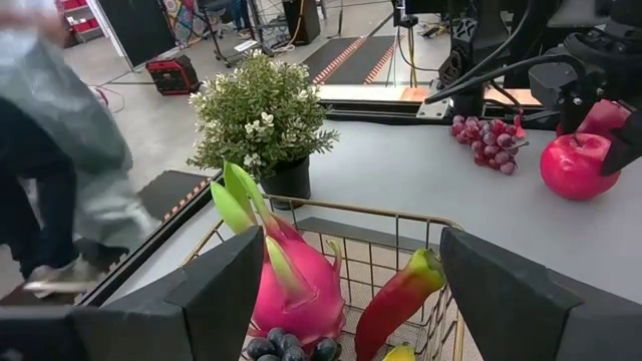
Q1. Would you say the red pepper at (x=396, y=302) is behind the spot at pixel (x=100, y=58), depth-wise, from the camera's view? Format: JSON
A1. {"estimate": false}

